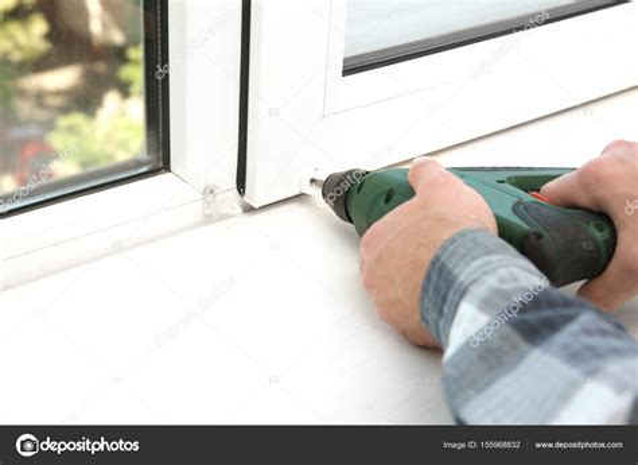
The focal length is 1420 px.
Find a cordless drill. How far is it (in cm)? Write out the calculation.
Location: (510, 209)
Edges: (327, 179), (615, 241)
Size in the image = √((615 - 327)² + (241 - 179)²) = 295 px
Real size ≈ 21.0 cm
Distance = focal length · real size / size in the image = 1420 · 21.0 / 295 = 101.1 cm
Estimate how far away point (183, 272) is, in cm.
106.1
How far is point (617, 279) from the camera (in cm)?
100.9
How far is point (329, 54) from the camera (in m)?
1.096
